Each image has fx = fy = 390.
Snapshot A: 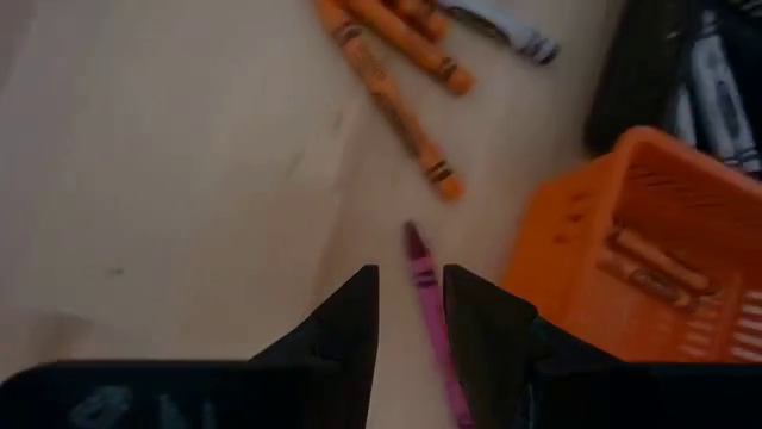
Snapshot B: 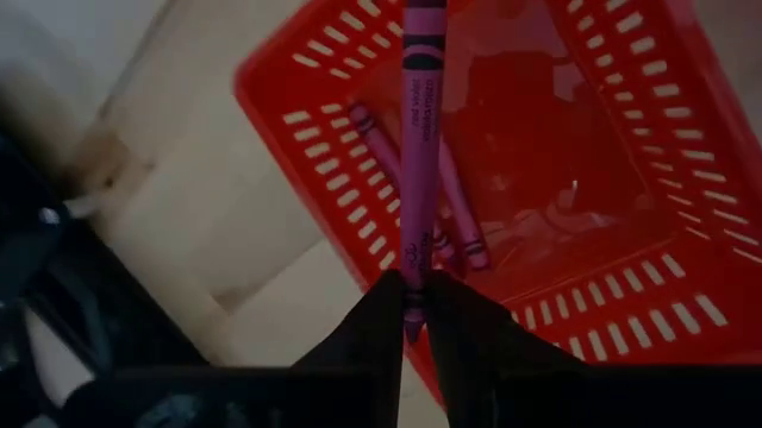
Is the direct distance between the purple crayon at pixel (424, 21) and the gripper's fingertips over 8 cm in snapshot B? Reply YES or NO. NO.
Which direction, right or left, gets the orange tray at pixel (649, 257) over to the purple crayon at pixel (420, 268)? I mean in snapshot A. left
